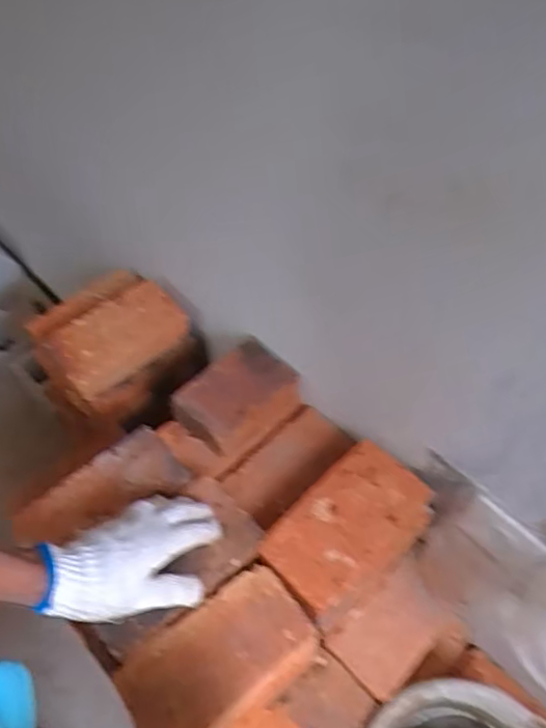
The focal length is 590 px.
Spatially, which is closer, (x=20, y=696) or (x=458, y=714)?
(x=20, y=696)

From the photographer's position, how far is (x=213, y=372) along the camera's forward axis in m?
0.769

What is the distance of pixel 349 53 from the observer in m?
0.476

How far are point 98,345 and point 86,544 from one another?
1.220 ft

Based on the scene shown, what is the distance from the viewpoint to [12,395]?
140.8 centimetres

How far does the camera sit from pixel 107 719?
1.088 m

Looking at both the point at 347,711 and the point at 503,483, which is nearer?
the point at 503,483

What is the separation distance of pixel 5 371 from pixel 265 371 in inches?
35.79

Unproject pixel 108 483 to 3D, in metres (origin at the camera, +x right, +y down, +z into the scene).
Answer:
(-0.187, 0.136, 0.673)

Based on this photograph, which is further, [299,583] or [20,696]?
[299,583]

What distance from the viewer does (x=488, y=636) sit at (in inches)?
34.55

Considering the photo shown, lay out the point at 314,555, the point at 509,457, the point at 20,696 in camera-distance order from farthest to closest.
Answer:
the point at 314,555 → the point at 509,457 → the point at 20,696

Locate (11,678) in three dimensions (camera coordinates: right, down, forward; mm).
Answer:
(-214, 258, 482)

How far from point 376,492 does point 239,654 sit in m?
0.229

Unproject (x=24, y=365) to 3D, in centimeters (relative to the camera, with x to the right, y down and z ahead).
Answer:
(-59.2, 0.4, 141.0)

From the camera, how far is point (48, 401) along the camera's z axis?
4.501 ft

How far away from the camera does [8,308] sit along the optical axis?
1.473 metres

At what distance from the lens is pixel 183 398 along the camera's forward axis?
0.753 m

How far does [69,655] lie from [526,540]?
89.5 cm

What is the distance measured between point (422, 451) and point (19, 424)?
1.057 m

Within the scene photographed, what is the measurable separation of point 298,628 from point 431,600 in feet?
0.780

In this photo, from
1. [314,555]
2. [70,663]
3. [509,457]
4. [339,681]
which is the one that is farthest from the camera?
[70,663]

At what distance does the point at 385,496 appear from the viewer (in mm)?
675
